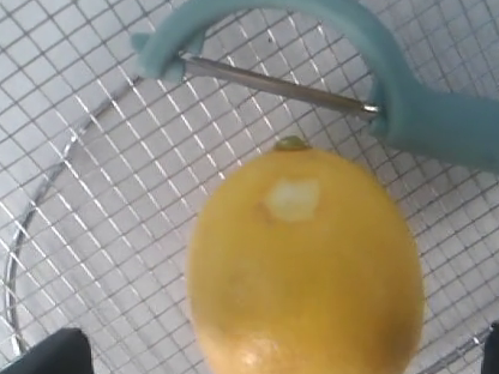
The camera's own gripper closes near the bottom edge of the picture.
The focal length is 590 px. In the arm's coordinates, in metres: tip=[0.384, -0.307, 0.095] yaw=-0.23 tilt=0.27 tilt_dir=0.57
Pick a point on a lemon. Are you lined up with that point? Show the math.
Lemon: at (305, 293)
Going straight down, the gripper lands at: (288, 367)
Offset right in the image ≈ 0.003 m
Offset up in the image ≈ 0.016 m
Image right, in the arm's axes = (cos(yaw), sin(yaw)) = (cos(-0.23), sin(-0.23)) = (0.974, -0.228)
Image up, in the arm's axes = (-sin(yaw), cos(yaw)) = (0.228, 0.974)
Move = offset right × image right + offset up × image up = 0.003 × (0.974, -0.228) + 0.016 × (0.228, 0.974) = (0.007, 0.015) m
Target = tip + move = (0.384, -0.307) + (0.007, 0.015) = (0.391, -0.292) m
Length of the move = √(0.007² + 0.015²) = 0.017 m
Lined up (within 0.02 m)? 0.017 < 0.02, so yes
